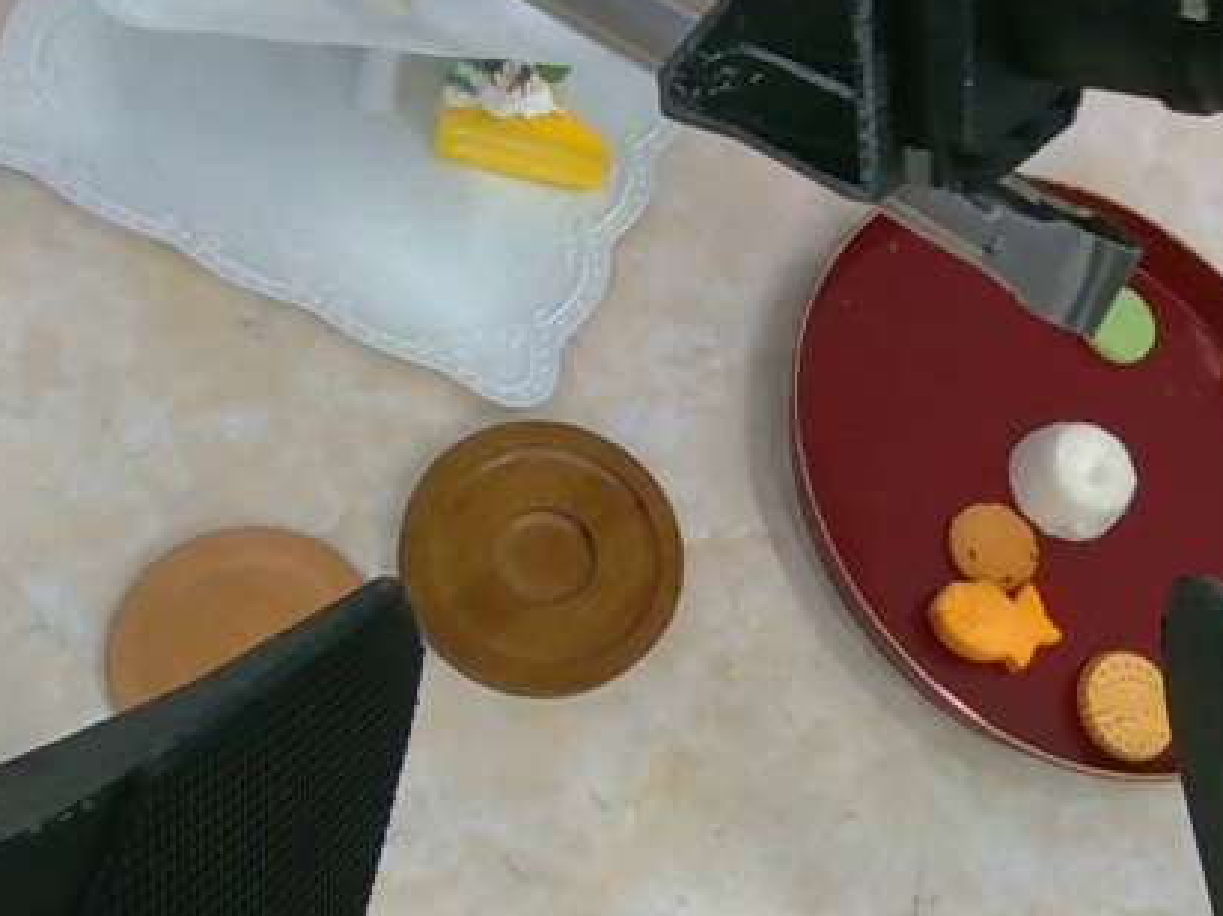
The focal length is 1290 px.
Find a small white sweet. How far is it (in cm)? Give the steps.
Position in the image: (1069, 471)
Endpoints: (1010, 481), (1135, 481)
Size in the image = 1135 − 1010 = 125 px
Actual size ≈ 5.8 cm
Distance = focal length × actual size ÷ size in the image = 1290 × 5.8 ÷ 125 = 59.9 cm
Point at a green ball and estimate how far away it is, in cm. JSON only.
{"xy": [1132, 352], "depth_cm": 65.8}
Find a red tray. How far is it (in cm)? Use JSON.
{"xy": [929, 370], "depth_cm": 60.9}
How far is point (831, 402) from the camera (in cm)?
57.9
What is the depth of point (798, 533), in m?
0.552
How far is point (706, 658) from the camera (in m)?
0.513
